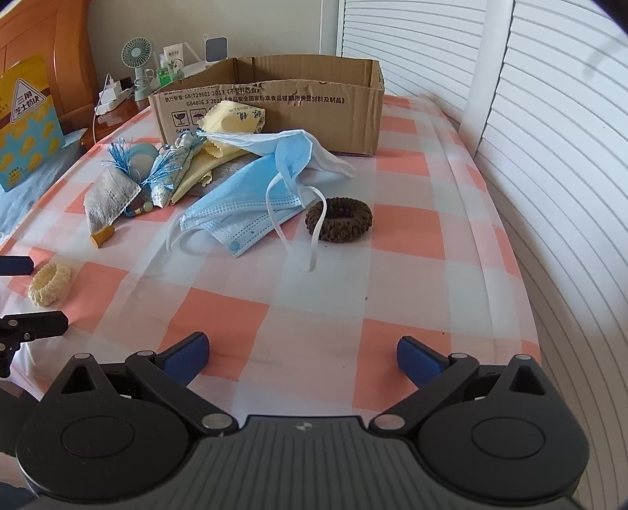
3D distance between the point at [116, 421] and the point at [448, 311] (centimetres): 17.9
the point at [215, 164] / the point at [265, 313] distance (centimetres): 15.0
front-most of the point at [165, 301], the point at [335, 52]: point at [165, 301]
